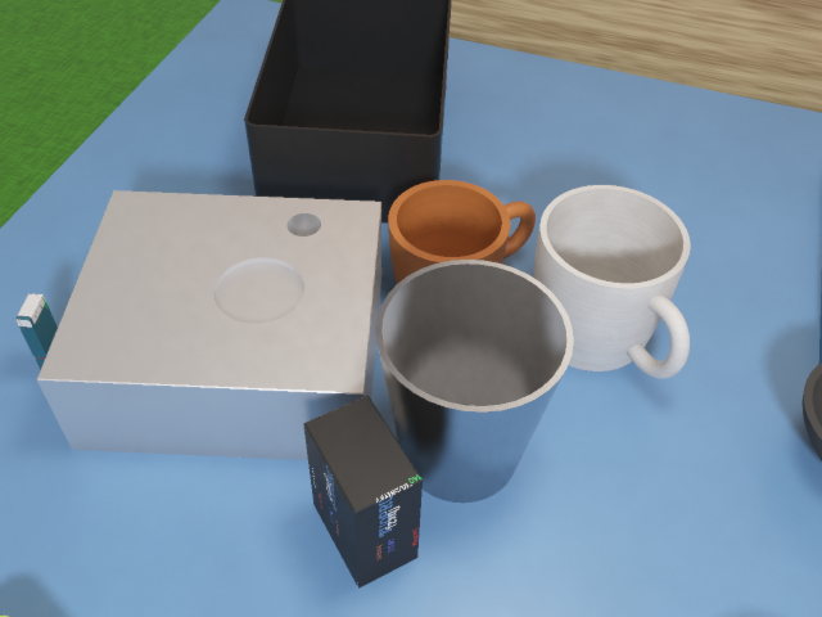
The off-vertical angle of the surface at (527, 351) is 8 degrees.
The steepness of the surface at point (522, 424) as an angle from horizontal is 82 degrees.
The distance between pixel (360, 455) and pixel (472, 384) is 116mm.
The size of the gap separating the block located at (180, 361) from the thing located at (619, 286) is 91mm.
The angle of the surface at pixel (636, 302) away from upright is 1 degree.
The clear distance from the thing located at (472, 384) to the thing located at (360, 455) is 9mm.
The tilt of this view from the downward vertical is 41 degrees.
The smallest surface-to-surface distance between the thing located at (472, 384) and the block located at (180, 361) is 11mm.
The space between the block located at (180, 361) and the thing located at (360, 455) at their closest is 10mm.
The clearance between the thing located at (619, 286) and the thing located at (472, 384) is 41mm.
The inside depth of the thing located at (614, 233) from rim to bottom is 76mm.
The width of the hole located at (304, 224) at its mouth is 20mm.
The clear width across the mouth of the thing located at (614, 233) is 76mm.
